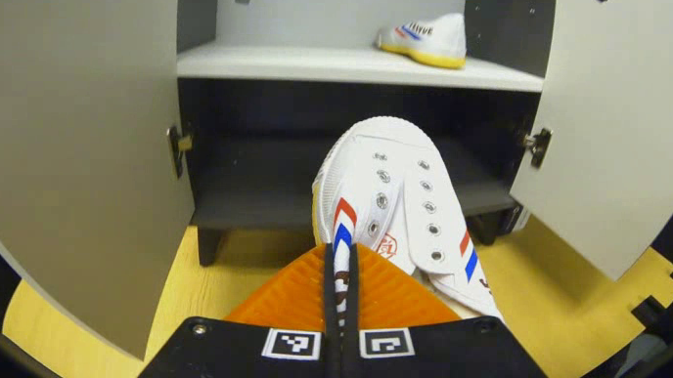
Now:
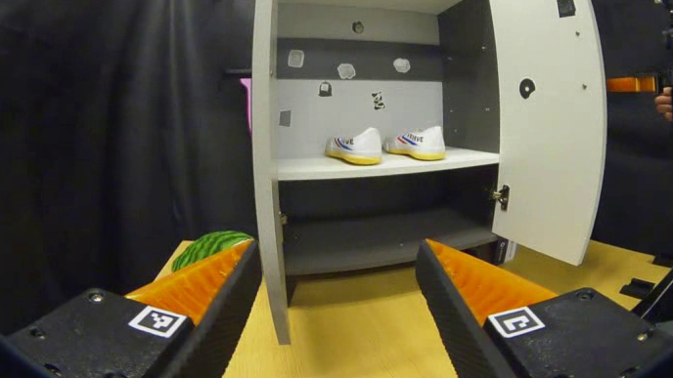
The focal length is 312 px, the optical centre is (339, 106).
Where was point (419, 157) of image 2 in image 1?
[422, 60]
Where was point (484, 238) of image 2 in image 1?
[498, 203]
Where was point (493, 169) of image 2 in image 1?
[531, 100]
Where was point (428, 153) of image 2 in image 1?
[438, 55]
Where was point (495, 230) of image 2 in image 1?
[514, 192]
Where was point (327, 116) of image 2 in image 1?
out of view
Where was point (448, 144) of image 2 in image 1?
[469, 47]
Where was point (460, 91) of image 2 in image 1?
out of view
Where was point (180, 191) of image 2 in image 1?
hidden
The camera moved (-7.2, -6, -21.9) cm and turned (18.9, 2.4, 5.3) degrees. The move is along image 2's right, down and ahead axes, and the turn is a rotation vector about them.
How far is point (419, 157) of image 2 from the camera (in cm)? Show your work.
In image 1: (422, 60)
Lens distortion: too large to triangulate
Estimated depth ≈ 59.7 cm
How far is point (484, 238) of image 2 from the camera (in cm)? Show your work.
In image 1: (498, 203)
Lens distortion: too large to triangulate
Estimated depth ≈ 56.7 cm
